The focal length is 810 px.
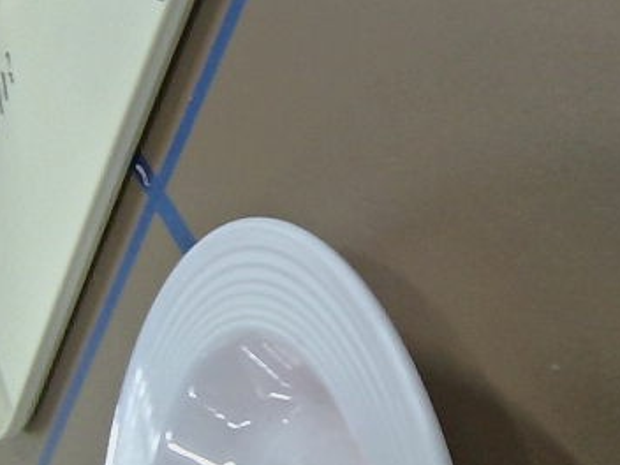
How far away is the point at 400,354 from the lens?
15.5cm

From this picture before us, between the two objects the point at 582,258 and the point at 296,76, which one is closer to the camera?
the point at 582,258

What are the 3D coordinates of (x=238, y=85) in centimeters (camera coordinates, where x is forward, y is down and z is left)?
(31.1, -5.5, 2.6)

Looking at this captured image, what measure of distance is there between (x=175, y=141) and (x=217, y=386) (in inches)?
5.48

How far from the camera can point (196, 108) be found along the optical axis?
0.335 metres

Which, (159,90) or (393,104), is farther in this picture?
(159,90)

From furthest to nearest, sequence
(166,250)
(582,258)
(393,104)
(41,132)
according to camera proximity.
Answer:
(41,132)
(166,250)
(393,104)
(582,258)

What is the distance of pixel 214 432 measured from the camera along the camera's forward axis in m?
0.243

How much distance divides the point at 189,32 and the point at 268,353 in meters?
0.178

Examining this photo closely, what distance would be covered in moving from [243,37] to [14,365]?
0.792ft

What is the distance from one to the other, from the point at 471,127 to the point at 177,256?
0.155m

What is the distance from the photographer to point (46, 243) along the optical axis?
43.8 cm

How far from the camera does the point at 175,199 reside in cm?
33.9

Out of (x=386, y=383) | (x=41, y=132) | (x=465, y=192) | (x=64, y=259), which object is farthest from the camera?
(x=41, y=132)

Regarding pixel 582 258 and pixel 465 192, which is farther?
pixel 465 192

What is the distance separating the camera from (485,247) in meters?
0.206

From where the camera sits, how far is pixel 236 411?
0.775 ft

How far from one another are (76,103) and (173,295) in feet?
0.701

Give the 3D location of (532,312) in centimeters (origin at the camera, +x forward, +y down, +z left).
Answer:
(19.2, 1.9, -5.4)

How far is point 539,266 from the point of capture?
0.192m

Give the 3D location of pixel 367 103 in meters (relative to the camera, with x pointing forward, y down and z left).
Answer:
(0.251, -0.039, -0.018)

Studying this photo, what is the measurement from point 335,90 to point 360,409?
129mm

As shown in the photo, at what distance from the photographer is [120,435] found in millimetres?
276
